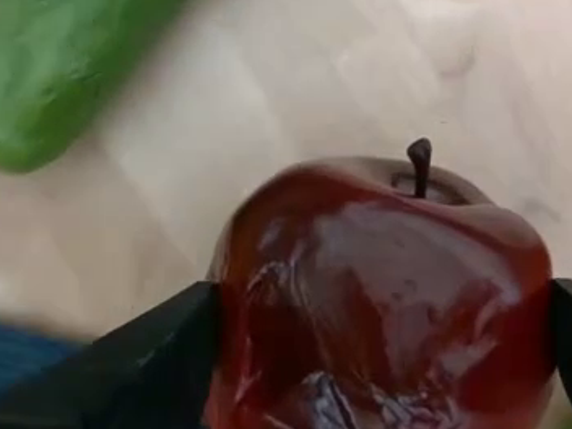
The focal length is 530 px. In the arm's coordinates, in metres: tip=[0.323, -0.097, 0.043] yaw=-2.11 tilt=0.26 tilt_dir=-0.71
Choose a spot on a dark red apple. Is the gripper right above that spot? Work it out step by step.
Dark red apple: at (385, 320)
Spot straight below the gripper: (379, 299)
Offset right in the image ~ -0.001 m
Offset up in the image ~ 0.002 m
Image right, in the arm's axes = (cos(yaw), sin(yaw)) = (cos(-2.11), sin(-2.11)) = (-0.513, -0.858)
Image up, in the arm's axes = (-sin(yaw), cos(yaw)) = (0.858, -0.513)
Move = offset right * image right + offset up * image up = -0.001 * (-0.513, -0.858) + 0.002 * (0.858, -0.513) = (0.002, 0.000) m
Target = tip + move = (0.323, -0.097) + (0.002, 0.000) = (0.325, -0.097) m
Length of the move = sqrt(0.002**2 + 0.000**2) = 0.002 m
Lined up (within 0.02 m)? 0.002 < 0.02, so yes
